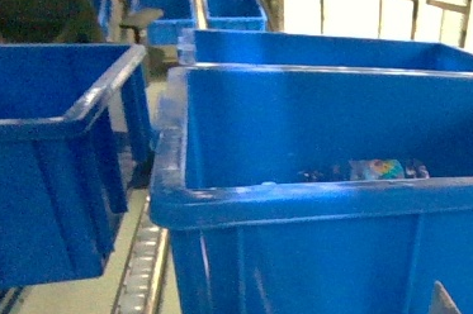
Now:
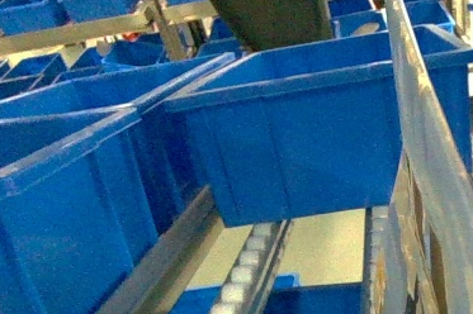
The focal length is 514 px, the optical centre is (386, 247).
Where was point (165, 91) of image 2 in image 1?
out of view
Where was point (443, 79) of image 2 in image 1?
[52, 151]
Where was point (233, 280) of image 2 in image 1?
out of view
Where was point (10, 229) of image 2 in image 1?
out of view
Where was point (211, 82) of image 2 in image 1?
out of view
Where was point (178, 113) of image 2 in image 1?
out of view
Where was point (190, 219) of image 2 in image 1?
out of view
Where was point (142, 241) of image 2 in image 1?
out of view
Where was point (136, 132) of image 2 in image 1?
out of view
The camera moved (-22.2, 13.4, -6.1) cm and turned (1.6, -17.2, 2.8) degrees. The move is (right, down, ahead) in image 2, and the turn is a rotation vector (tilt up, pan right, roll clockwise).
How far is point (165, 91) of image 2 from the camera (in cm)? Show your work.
Same point in image 1: out of view, so can't triangulate
Estimated depth: about 66.9 cm
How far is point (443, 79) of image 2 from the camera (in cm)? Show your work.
Same point in image 1: (52, 151)
Lens distortion: small
Corrected for the turn = (52, 151) rotated by (-1.6, 17.2, -2.8) degrees = (238, 188)
Parallax in x = 238 - 443 = -205 px
Pixels from centre = 238 - 386 = -148 px
Depth = (focal length * move right - pixels from centre * move ahead) / parallax = (514 * (-22.2) - (-148) * (-6.1)) / (-205) = (-11410.8 - 902.8) / (-205) = -12313.6 / (-205) = 60.1 cm
